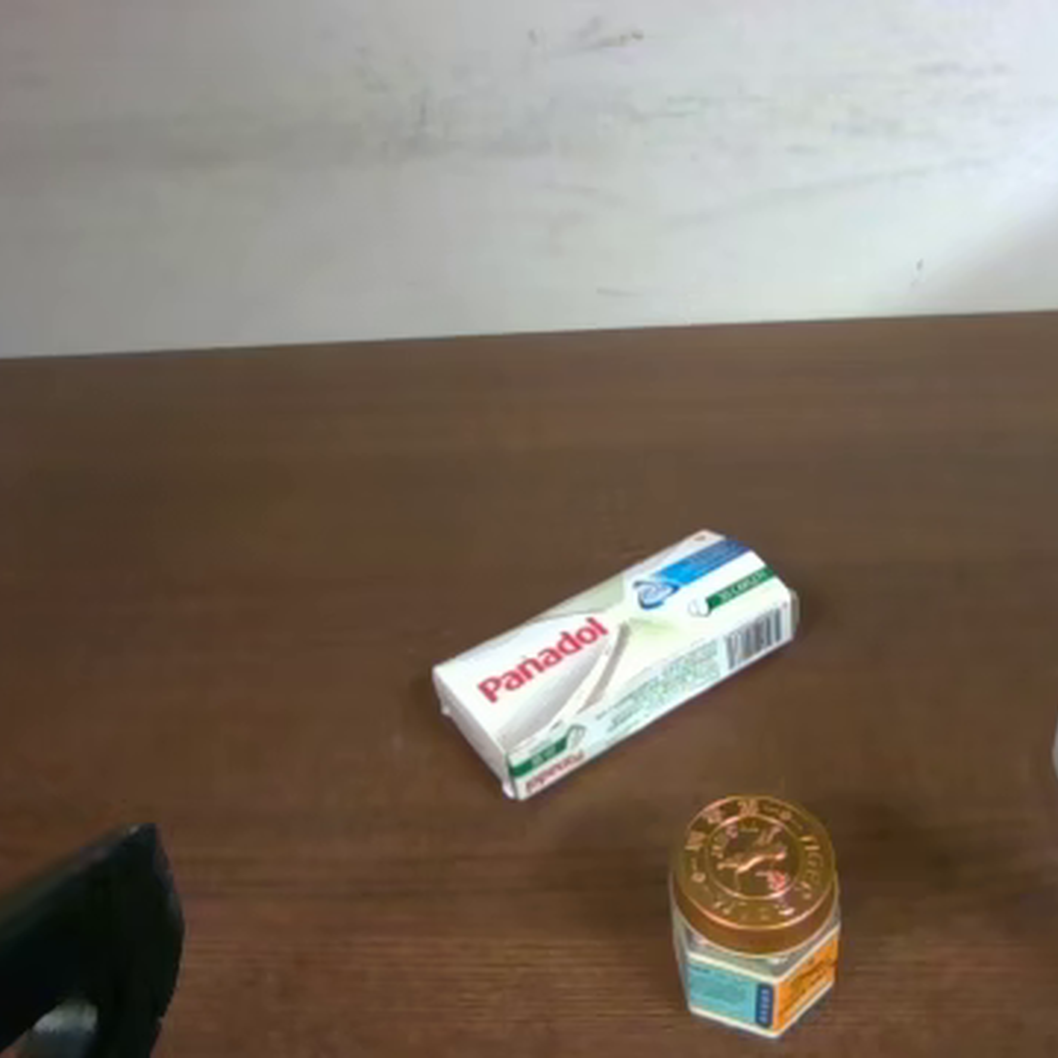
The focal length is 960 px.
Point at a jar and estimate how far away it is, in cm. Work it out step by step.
Position in the image: (750, 865)
Edge pixels: (674, 916), (839, 916)
Apparent size = 839 - 674 = 165 px
Actual size ≈ 3.8 cm
Depth = focal length · actual size / apparent size = 960 · 3.8 / 165 = 22.1 cm
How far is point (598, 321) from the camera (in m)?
0.62
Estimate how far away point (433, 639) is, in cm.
37.9
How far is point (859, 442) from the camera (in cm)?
48.8
